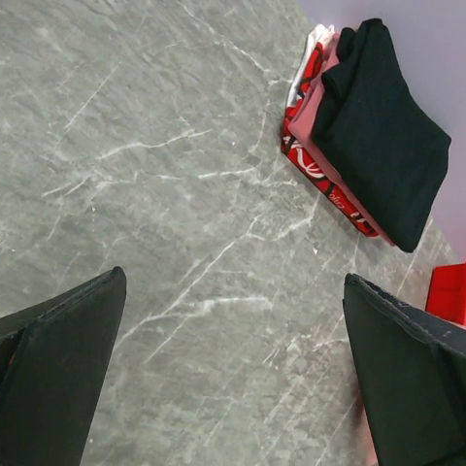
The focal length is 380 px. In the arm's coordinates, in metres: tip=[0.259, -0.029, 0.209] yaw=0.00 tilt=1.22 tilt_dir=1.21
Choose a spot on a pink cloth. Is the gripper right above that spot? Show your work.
Pink cloth: at (300, 126)
Going straight down, the gripper lands at: (62, 292)
Error right in the image ≈ 0.231 m
Error up in the image ≈ 0.202 m
Image right, in the arm's axes = (cos(yaw), sin(yaw)) = (cos(0.00), sin(0.00)) = (1.000, 0.000)
Image up, in the arm's axes = (-sin(yaw), cos(yaw)) = (0.000, 1.000)
Move = error right * image right + error up * image up = 0.231 * (1.000, 0.000) + 0.202 * (0.000, 1.000) = (0.231, 0.202) m
Target = tip + move = (0.259, -0.029) + (0.231, 0.202) = (0.490, 0.173) m
Length of the move = sqrt(0.231^2 + 0.202^2) = 0.307 m
Lined up (within 0.02 m)? 0.307 >= 0.02, so no
